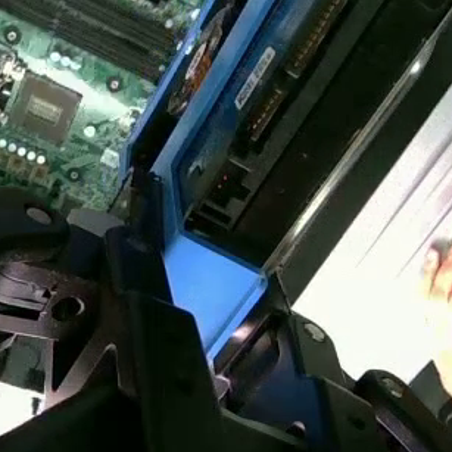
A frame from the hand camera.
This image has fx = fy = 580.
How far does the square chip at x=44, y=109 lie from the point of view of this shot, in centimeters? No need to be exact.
41 centimeters or so.
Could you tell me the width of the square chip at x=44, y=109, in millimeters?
I'd say 41 millimeters.
